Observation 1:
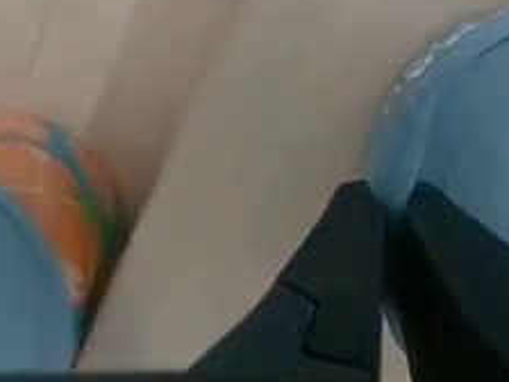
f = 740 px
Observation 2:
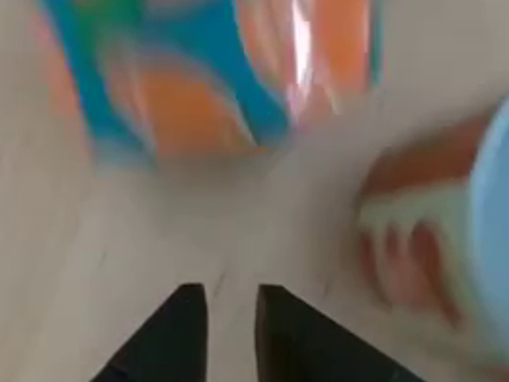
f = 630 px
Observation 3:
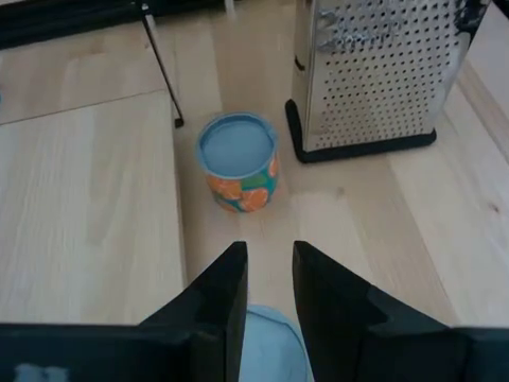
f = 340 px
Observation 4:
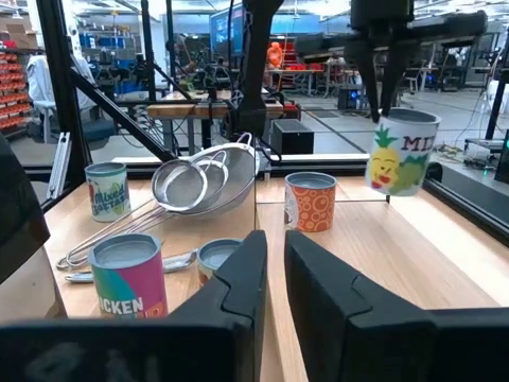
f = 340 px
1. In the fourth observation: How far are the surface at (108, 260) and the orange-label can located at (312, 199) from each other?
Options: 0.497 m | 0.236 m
0.236 m
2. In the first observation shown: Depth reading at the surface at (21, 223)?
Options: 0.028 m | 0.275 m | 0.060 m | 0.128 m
0.128 m
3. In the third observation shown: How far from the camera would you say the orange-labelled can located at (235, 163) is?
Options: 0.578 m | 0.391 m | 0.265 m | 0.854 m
0.265 m
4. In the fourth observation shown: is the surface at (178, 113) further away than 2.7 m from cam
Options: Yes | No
No
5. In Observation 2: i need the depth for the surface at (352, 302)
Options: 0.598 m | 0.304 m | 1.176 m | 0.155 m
0.155 m
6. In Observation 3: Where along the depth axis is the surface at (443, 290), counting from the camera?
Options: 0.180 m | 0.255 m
0.255 m
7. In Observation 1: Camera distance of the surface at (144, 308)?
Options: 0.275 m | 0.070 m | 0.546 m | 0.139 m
0.139 m
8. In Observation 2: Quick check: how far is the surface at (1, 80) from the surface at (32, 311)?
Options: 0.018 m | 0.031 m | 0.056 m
0.056 m
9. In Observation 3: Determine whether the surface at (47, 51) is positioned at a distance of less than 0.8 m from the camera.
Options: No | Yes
Yes
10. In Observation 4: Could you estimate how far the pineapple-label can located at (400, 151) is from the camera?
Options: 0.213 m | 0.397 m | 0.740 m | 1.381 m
0.397 m
